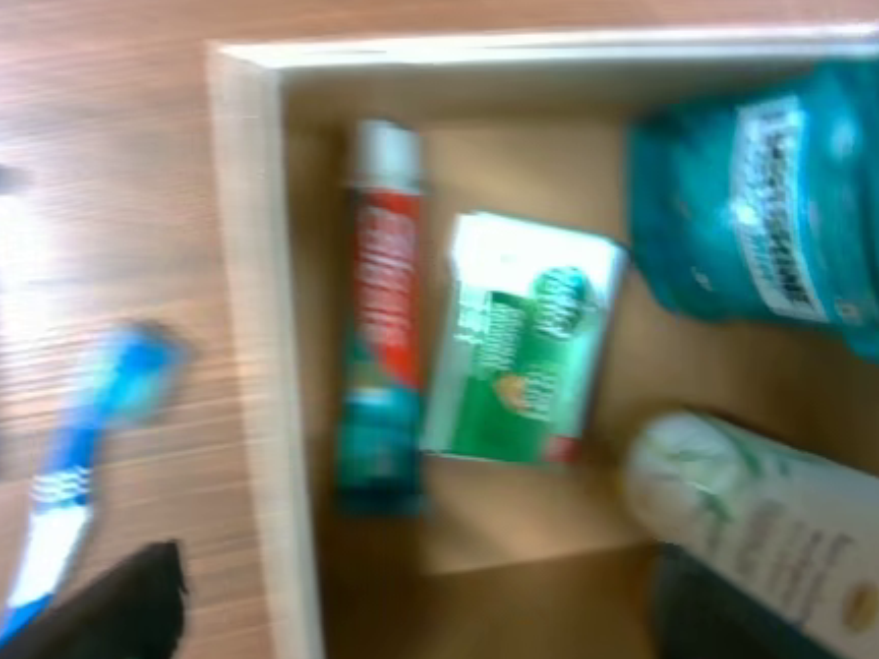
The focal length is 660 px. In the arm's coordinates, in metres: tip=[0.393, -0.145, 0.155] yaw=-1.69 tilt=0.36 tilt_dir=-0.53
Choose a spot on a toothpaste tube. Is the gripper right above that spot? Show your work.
Toothpaste tube: at (381, 413)
Spot straight below the gripper: (359, 380)
Error right in the image ≈ 0.008 m
Error up in the image ≈ -0.012 m
Image right, in the arm's axes = (cos(yaw), sin(yaw)) = (cos(-1.69), sin(-1.69)) = (-0.119, -0.993)
Image up, in the arm's axes = (-sin(yaw), cos(yaw)) = (0.993, -0.119)
Move = error right * image right + error up * image up = 0.008 * (-0.119, -0.993) + (-0.012) * (0.993, -0.119) = (-0.013, -0.007) m
Target = tip + move = (0.393, -0.145) + (-0.013, -0.007) = (0.380, -0.152) m
Distance to move = sqrt((-0.013)^2 + (-0.007)^2) = 0.015 m
Lined up (within 0.02 m)? 0.015 < 0.02, so yes
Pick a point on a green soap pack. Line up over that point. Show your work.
Green soap pack: at (534, 271)
Spot straight below the gripper: (359, 380)
Error right in the image ≈ 0.061 m
Error up in the image ≈ 0.040 m
Image right, in the arm's axes = (cos(yaw), sin(yaw)) = (cos(-1.69), sin(-1.69)) = (-0.119, -0.993)
Image up, in the arm's axes = (-sin(yaw), cos(yaw)) = (0.993, -0.119)
Move = error right * image right + error up * image up = 0.061 * (-0.119, -0.993) + 0.040 * (0.993, -0.119) = (0.032, -0.065) m
Target = tip + move = (0.393, -0.145) + (0.032, -0.065) = (0.425, -0.210) m
Distance to move = sqrt(0.032^2 + (-0.065)^2) = 0.072 m
Lined up before the move (within 0.02 m)? 0.072 >= 0.02, so no
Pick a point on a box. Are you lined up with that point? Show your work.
Box: at (471, 605)
Spot straight below the gripper: (359, 380)
Error right in the image ≈ 0.043 m
Error up in the image ≈ -0.091 m
Image right, in the arm's axes = (cos(yaw), sin(yaw)) = (cos(-1.69), sin(-1.69)) = (-0.119, -0.993)
Image up, in the arm's axes = (-sin(yaw), cos(yaw)) = (0.993, -0.119)
Move = error right * image right + error up * image up = 0.043 * (-0.119, -0.993) + (-0.091) * (0.993, -0.119) = (-0.095, -0.032) m
Target = tip + move = (0.393, -0.145) + (-0.095, -0.032) = (0.298, -0.177) m
Distance to move = sqrt((-0.095)^2 + (-0.032)^2) = 0.100 m
Lined up (within 0.02 m)? 0.100 >= 0.02, so no
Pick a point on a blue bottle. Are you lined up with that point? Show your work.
Blue bottle: at (851, 196)
Spot straight below the gripper: (359, 380)
Error right in the image ≈ 0.110 m
Error up in the image ≈ 0.060 m
Image right, in the arm's axes = (cos(yaw), sin(yaw)) = (cos(-1.69), sin(-1.69)) = (-0.119, -0.993)
Image up, in the arm's axes = (-sin(yaw), cos(yaw)) = (0.993, -0.119)
Move = error right * image right + error up * image up = 0.110 * (-0.119, -0.993) + 0.060 * (0.993, -0.119) = (0.046, -0.116) m
Target = tip + move = (0.393, -0.145) + (0.046, -0.116) = (0.439, -0.261) m
Distance to move = sqrt(0.046^2 + (-0.116)^2) = 0.125 m
Lined up (within 0.02 m)? 0.125 >= 0.02, so no
